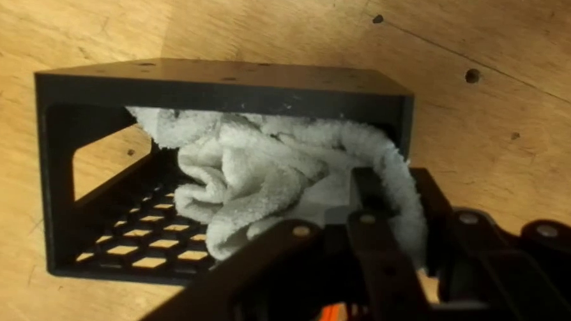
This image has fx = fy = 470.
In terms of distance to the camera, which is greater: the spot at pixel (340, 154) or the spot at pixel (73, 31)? The spot at pixel (73, 31), I'd say.
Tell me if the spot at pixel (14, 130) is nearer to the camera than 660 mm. Yes
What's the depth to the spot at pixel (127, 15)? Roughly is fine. Approximately 289 mm.
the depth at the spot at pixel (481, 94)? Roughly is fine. I'd say 290 mm.
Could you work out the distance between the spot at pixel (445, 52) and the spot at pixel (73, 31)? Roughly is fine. 231 mm
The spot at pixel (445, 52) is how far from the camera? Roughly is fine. About 285 mm.
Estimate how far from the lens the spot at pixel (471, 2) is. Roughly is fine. 276 mm.
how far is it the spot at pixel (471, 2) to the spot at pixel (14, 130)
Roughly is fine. It's about 301 mm.
